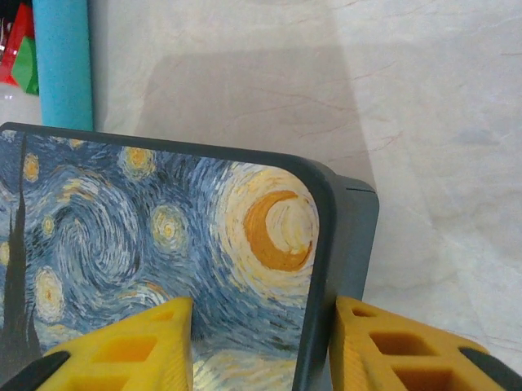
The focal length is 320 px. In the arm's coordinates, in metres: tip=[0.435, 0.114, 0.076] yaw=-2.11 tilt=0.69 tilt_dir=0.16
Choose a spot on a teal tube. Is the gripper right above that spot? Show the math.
Teal tube: pixel (60, 20)
Going straight down, the gripper lands at: (262, 317)
Gap right in the picture ≈ -0.175 m
Gap up in the picture ≈ 0.164 m
Picture right, in the arm's axes = (cos(yaw), sin(yaw)) = (cos(-2.11), sin(-2.11)) = (-0.513, -0.858)
Picture up, in the arm's axes = (-sin(yaw), cos(yaw)) = (0.858, -0.513)
Move = gap right × picture right + gap up × picture up = -0.175 × (-0.513, -0.858) + 0.164 × (0.858, -0.513) = (0.230, 0.066) m
Target = tip + move = (0.435, 0.114) + (0.230, 0.066) = (0.665, 0.180) m
Distance to move = √(0.230² + 0.066²) = 0.239 m
Lined up (within 0.02 m)? 0.239 ≥ 0.02, so no
